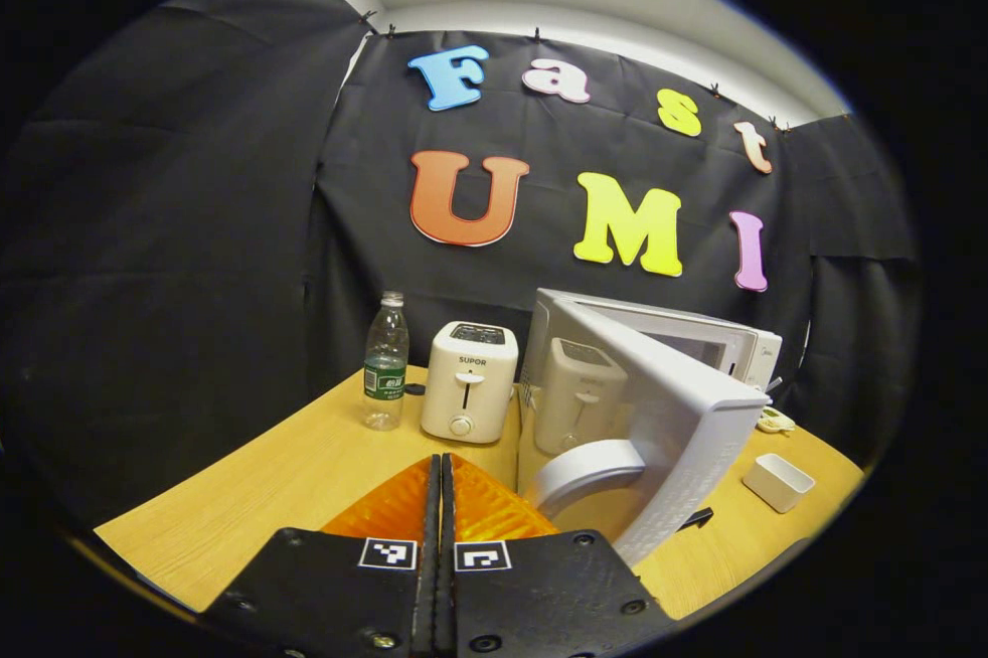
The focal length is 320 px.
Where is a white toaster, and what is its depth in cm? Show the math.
Location: (476, 348)
Edge pixels: (428, 376), (513, 388)
Span in the image = sqrt((513 - 428)**2 + (388 - 376)**2) = 86 px
Physical span ~ 11.3 cm
Depth = focal length * physical span / span in the image = 320 * 11.3 / 86 = 42.0 cm
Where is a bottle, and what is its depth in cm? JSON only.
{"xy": [386, 338], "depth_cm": 41.3}
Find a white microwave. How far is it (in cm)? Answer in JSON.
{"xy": [721, 343], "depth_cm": 33.8}
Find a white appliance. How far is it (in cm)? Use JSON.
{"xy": [623, 486], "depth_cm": 10.1}
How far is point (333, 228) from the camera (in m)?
0.77
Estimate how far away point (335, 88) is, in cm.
66.0
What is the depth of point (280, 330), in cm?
71.6
